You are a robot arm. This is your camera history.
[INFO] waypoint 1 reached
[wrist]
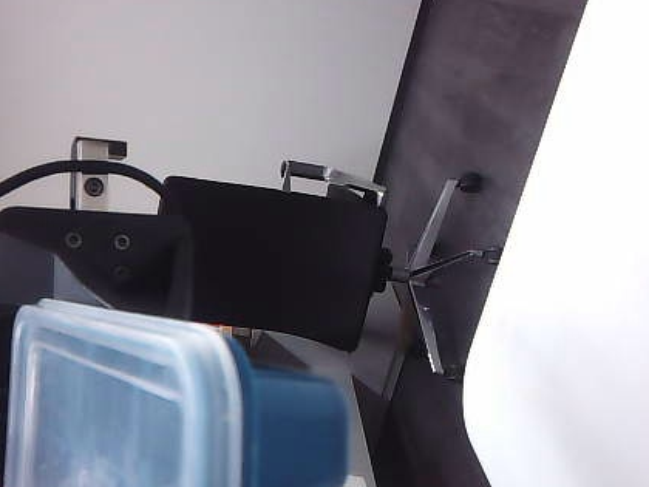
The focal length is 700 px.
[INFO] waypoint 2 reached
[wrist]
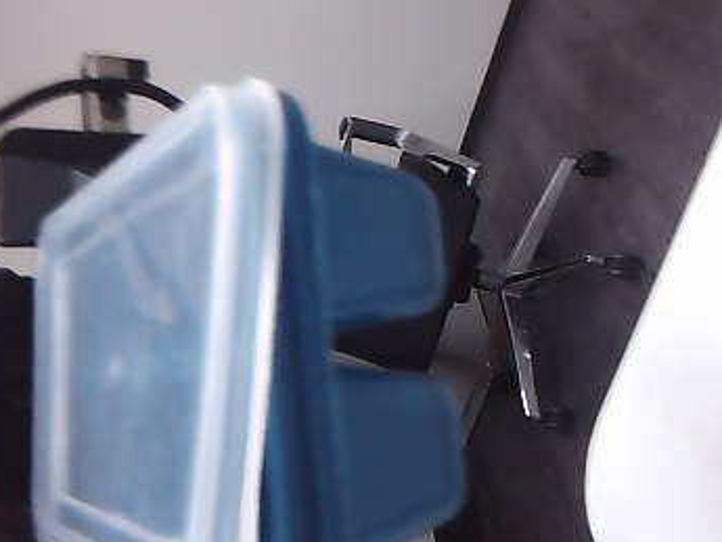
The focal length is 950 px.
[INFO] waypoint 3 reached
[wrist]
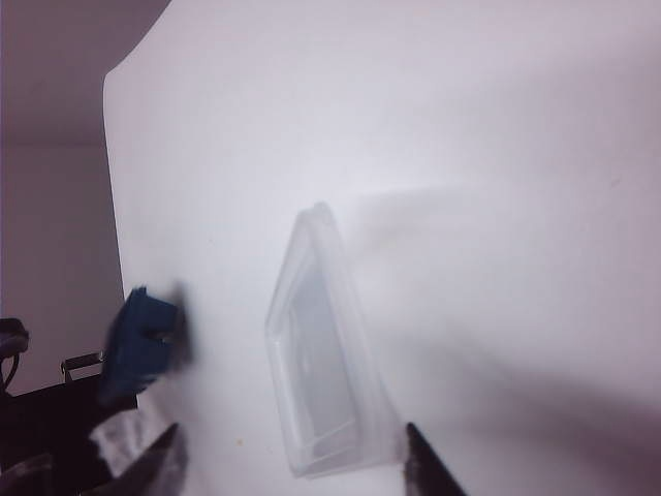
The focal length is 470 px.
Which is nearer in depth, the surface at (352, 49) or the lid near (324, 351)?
The surface at (352, 49).

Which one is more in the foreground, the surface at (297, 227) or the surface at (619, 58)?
The surface at (619, 58).

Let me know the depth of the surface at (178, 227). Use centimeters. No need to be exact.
35cm.

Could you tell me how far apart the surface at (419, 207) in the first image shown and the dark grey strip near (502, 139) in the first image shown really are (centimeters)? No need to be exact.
72cm.

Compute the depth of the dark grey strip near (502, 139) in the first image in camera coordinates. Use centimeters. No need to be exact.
233cm.

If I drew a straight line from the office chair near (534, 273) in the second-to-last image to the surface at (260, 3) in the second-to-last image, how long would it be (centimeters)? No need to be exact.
151cm.

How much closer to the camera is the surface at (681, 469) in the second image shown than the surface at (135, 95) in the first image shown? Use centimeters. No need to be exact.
290cm.

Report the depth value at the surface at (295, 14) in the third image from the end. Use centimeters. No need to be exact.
333cm.

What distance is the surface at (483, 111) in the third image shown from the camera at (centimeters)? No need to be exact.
12cm.

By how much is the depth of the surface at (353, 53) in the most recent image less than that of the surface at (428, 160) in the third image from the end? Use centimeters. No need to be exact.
286cm.

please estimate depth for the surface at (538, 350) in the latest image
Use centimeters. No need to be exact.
11cm.

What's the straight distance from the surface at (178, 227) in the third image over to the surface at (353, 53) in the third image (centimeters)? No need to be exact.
24cm.

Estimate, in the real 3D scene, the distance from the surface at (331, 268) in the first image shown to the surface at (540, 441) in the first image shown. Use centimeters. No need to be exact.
172cm.

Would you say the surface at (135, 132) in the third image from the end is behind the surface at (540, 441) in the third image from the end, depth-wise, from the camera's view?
Yes.

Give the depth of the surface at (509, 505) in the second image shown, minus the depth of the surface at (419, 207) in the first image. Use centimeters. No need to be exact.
-46cm.

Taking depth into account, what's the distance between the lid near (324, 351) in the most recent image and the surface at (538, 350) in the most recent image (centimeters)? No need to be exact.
10cm.

